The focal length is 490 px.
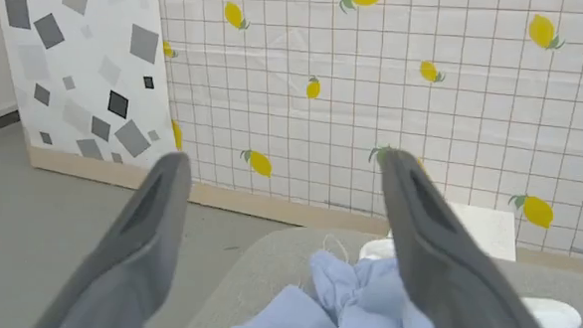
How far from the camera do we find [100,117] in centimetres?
126.8

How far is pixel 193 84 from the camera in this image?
1.12m

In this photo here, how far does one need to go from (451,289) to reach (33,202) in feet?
4.78

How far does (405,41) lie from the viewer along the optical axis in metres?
0.91

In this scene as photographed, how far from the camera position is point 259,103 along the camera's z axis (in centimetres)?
107.9

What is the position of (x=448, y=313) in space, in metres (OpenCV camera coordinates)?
(0.025, 0.024, 0.080)

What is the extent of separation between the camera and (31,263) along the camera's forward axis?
1086mm

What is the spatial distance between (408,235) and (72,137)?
1.41m

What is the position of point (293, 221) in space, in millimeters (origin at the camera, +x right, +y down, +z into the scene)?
(4, 136, 1184)

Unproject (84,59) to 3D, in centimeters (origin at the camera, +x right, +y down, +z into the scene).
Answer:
(-53.1, -27.0, 119.6)

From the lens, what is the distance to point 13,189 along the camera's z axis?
4.544 ft

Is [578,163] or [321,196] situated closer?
[578,163]

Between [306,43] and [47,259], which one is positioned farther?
[47,259]

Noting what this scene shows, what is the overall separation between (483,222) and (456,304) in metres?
0.95

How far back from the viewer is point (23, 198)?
1345 millimetres

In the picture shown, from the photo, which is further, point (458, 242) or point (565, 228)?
point (565, 228)

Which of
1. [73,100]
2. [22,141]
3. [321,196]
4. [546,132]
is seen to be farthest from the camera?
[22,141]

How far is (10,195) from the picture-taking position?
1.36 metres

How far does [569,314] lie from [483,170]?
0.61m

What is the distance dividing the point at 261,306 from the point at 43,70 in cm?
110.3

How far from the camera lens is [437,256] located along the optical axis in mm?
84

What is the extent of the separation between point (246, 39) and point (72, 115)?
600mm

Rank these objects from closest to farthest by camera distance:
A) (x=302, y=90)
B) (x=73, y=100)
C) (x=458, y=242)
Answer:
(x=458, y=242) → (x=302, y=90) → (x=73, y=100)
